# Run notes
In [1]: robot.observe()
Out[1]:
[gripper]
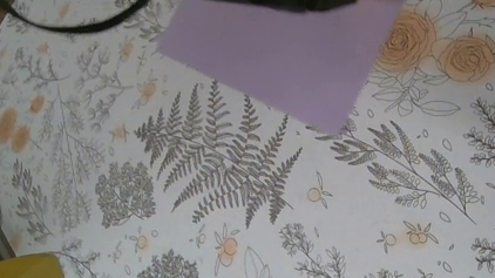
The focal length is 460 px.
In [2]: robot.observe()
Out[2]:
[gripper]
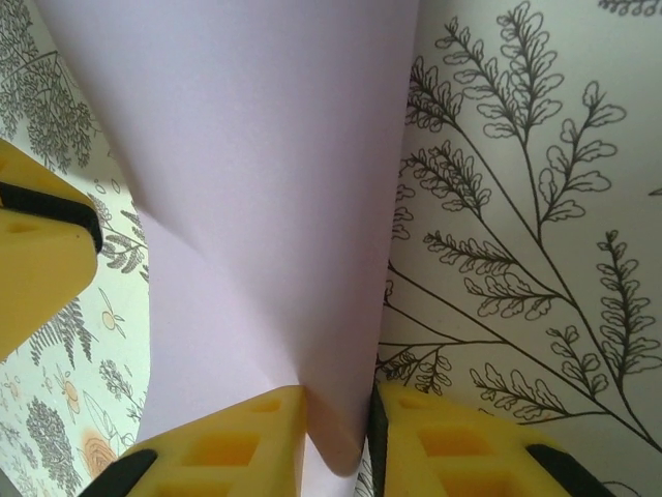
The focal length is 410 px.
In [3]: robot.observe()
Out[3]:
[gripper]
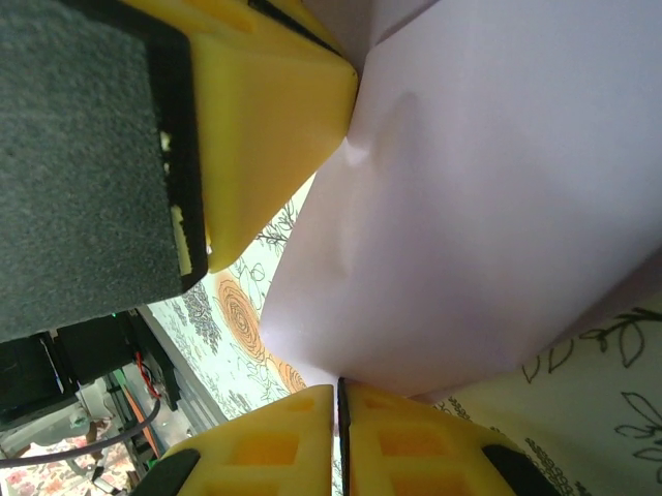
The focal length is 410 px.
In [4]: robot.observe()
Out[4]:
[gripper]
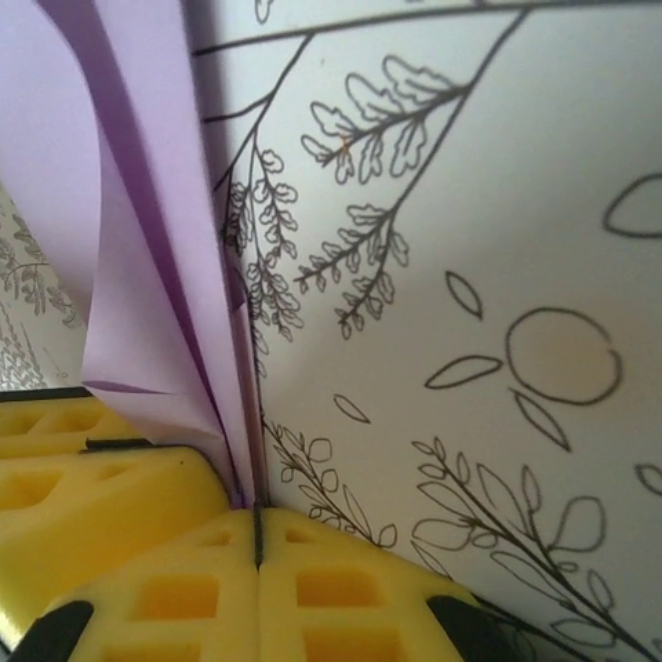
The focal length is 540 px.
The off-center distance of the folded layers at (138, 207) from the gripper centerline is 2 centimetres to the left.
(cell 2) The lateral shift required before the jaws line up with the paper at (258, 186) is 2 centimetres to the left.
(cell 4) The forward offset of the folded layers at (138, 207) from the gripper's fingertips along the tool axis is 1 centimetre.
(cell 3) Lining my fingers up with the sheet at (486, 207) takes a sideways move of 2 centimetres to the right.
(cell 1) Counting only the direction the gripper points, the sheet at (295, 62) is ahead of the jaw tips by 22 centimetres.
